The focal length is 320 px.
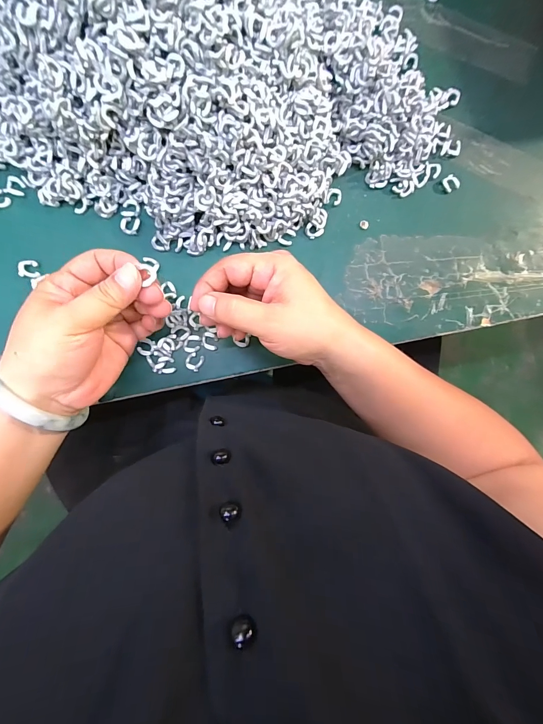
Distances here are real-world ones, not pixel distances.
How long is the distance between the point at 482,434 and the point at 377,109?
0.965ft

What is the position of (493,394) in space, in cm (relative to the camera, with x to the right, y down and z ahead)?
(76.3, 11.2, 111.3)

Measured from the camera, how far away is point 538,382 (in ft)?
3.754

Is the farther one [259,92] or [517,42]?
[517,42]

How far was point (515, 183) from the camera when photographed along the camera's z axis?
32.5cm

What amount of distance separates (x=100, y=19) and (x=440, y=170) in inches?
11.87

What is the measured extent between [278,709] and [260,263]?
0.215m

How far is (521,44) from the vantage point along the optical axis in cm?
32.2

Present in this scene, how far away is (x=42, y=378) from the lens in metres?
0.189

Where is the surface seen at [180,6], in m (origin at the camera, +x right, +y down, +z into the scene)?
(-0.064, -0.251, 0.226)

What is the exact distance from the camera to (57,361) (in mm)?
187

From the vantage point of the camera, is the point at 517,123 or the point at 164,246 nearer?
the point at 164,246

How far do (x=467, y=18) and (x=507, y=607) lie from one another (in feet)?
1.613

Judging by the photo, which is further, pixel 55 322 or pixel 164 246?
pixel 164 246

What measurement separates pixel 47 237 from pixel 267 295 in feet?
0.694

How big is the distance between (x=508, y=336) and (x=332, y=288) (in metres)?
1.061

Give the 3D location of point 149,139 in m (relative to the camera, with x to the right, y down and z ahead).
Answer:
(-0.095, -0.173, 0.251)

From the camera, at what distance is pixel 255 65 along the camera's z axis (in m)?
0.244

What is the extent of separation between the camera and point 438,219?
12.46 inches

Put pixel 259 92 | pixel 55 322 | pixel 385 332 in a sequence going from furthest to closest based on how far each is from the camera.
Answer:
pixel 385 332 > pixel 259 92 > pixel 55 322

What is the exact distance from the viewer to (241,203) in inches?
10.51

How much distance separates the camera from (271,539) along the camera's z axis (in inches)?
6.14

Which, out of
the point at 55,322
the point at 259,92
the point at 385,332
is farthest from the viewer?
the point at 385,332
